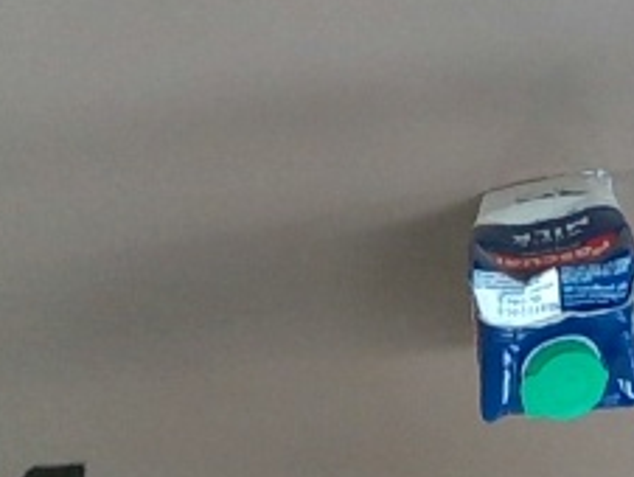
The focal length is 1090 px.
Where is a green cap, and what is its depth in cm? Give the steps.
Pixel: (565, 371)
Edge pixels: (523, 378), (607, 378)
Apparent size = 607 − 523 = 84 px
Actual size ≈ 3.3 cm
Distance = focal length × actual size / apparent size = 1090 × 3.3 / 84 = 42.8 cm
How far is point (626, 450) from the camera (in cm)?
64.0
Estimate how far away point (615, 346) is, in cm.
43.2
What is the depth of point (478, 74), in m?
0.617
